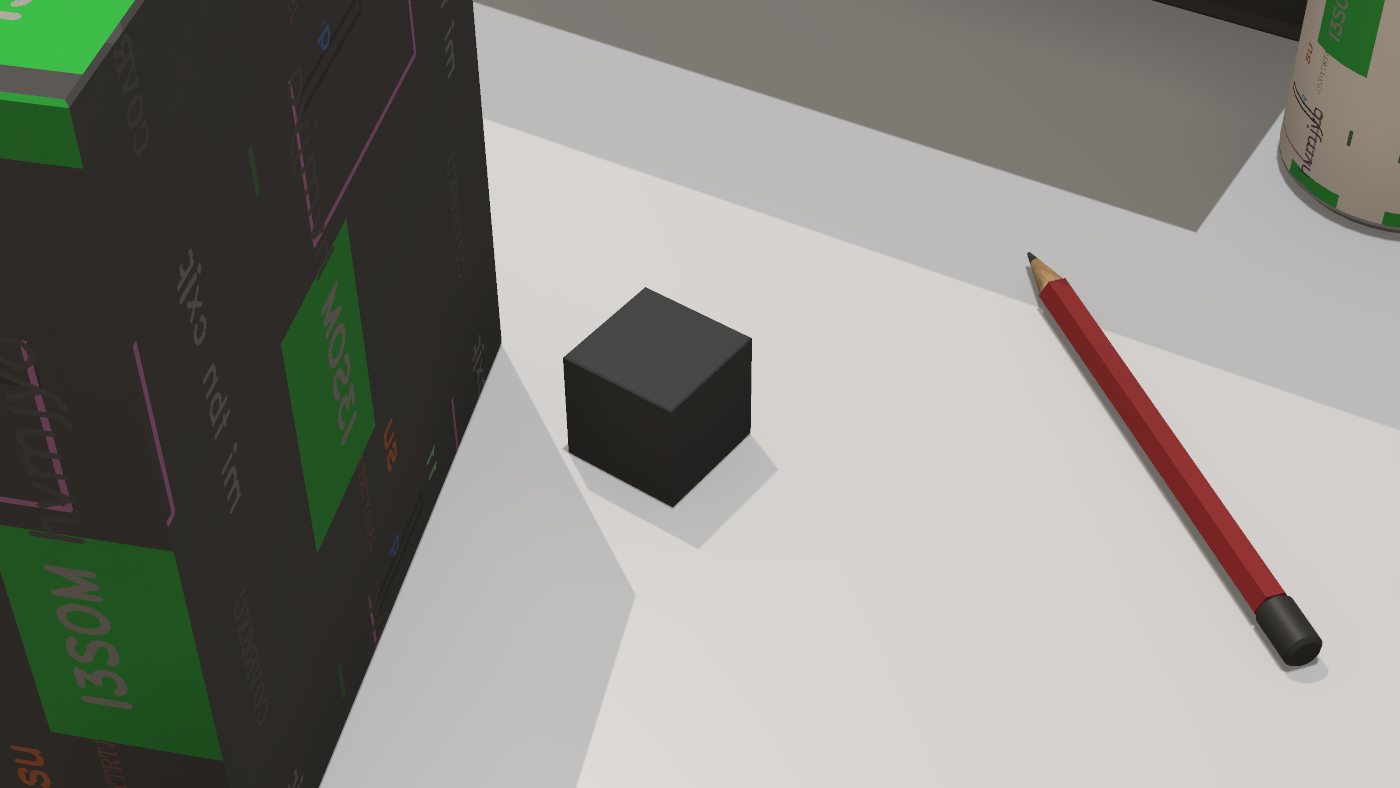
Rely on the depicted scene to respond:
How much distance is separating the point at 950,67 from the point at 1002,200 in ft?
0.21

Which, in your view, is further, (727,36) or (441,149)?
(727,36)

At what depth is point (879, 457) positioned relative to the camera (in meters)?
0.55

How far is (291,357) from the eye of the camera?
42.1 centimetres

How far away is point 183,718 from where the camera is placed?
1.338 ft

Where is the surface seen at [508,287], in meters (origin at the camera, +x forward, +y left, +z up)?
(0.594, 0.050, 0.028)

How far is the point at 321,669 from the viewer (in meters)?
0.47

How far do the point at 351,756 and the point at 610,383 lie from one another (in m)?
0.10

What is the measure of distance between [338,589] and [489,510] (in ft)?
0.23

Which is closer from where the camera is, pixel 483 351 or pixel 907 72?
pixel 483 351

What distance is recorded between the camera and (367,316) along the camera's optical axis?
0.46 meters

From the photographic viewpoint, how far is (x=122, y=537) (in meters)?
0.38

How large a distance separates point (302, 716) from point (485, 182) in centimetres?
14.4

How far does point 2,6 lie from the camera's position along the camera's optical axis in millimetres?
333

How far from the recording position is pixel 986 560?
20.55 inches

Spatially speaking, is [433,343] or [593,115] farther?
[593,115]

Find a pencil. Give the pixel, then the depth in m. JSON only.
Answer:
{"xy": [1180, 473], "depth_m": 0.530}

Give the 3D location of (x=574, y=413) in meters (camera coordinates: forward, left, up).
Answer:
(0.537, 0.030, -0.005)
